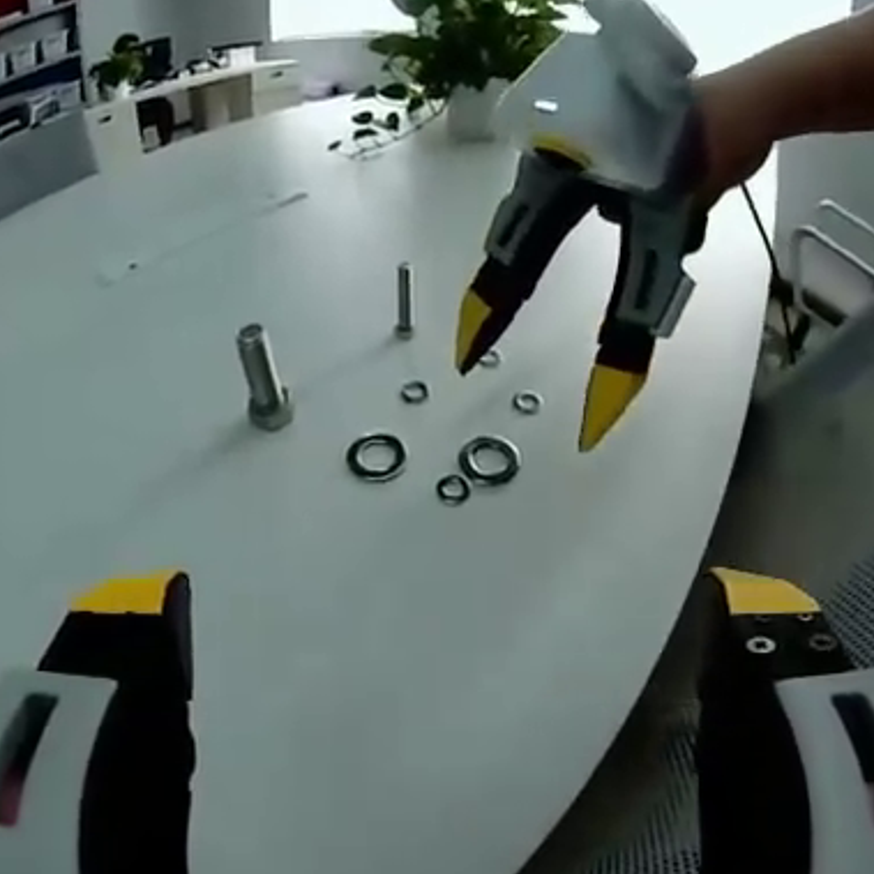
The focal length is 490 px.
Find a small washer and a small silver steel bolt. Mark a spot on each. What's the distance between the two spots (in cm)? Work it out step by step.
Small washer: pixel (365, 443), depth ≈ 28.6 cm
Small silver steel bolt: pixel (273, 413), depth ≈ 28.9 cm
Gap across the image ≈ 6.1 cm
Depth gap = 28.9 - 28.6 = 0.3 cm
Total distance = sqrt(gap across the image^2 + depth gap^2) = sqrt(6.1^2 + 0.3^2) = 6.1 cm
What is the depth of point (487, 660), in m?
0.19
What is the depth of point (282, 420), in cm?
29.3
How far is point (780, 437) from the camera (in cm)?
27.6
